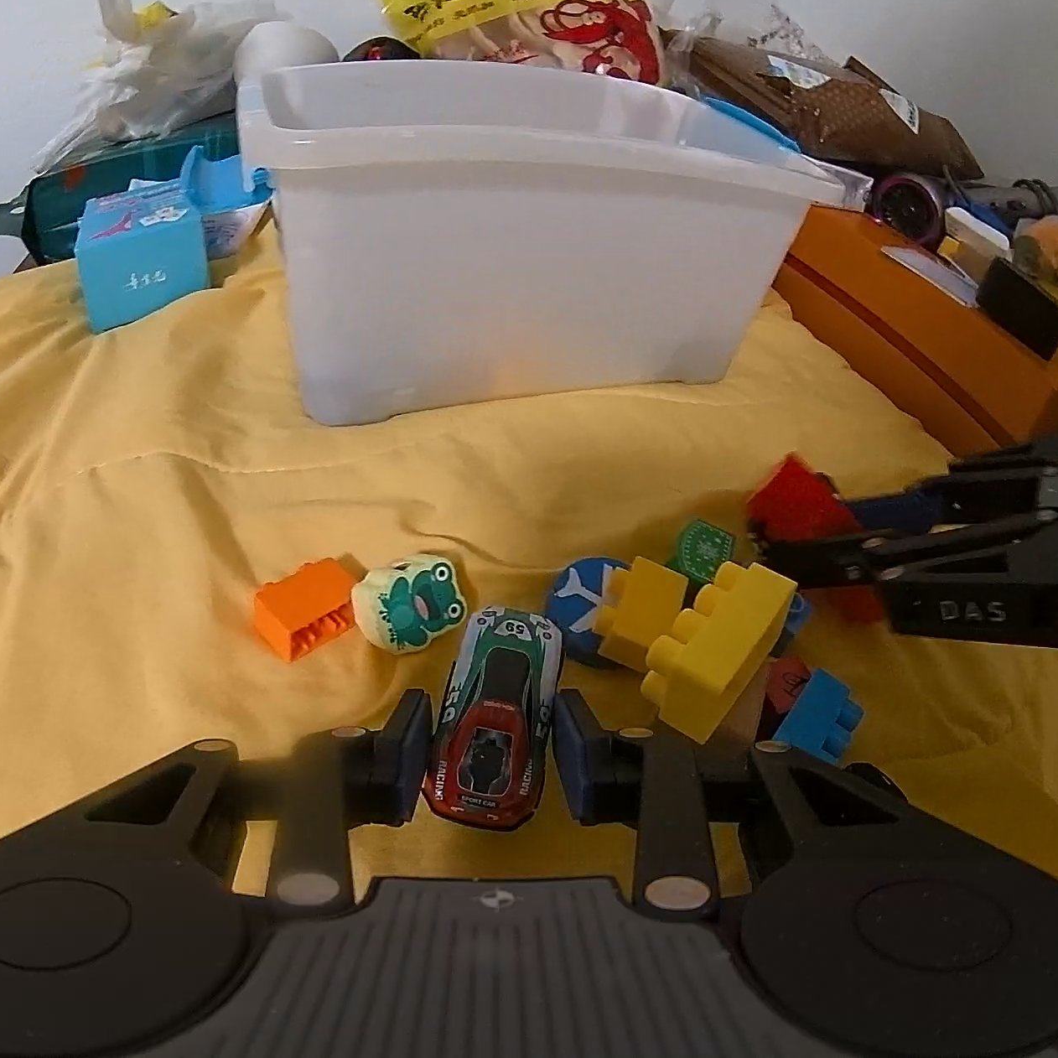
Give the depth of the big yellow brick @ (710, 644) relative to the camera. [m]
0.145 m.
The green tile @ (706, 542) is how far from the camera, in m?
0.208 m.
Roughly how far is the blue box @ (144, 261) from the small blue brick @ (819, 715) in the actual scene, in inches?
15.3 in.
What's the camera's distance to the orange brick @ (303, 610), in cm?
18.0 cm.
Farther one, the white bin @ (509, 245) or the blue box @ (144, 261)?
The blue box.
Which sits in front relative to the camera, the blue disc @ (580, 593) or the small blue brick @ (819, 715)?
The small blue brick.
